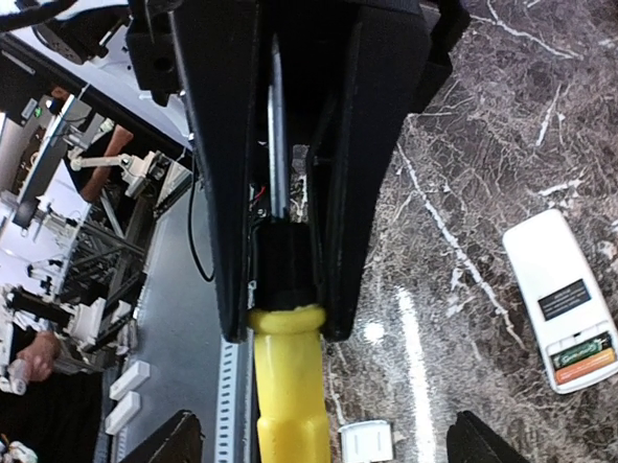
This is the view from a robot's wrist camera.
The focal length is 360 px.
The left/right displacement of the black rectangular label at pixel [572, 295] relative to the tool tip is 168 mm right.
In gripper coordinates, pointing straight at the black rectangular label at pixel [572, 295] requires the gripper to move down.
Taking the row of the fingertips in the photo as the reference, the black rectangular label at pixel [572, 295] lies above it.
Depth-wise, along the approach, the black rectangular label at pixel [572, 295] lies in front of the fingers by 109 mm.
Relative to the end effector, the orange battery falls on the right.
